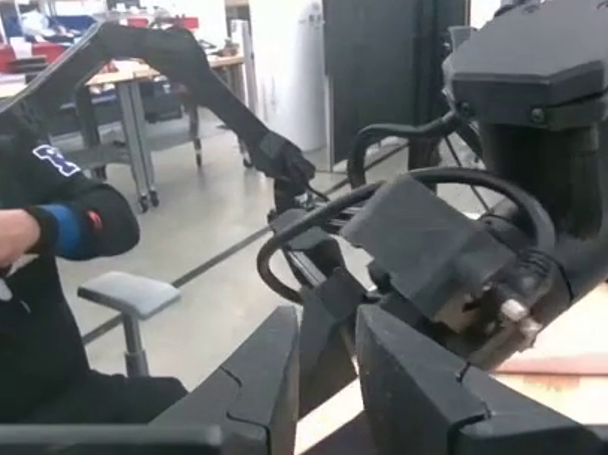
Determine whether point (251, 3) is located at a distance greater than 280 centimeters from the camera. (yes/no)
yes

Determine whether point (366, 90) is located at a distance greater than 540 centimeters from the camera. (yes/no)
no

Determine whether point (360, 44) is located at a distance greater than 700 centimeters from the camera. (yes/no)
no

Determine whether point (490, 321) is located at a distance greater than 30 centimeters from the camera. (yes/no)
no

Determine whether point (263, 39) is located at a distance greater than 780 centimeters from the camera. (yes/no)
no

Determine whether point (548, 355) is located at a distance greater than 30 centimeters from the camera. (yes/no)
yes

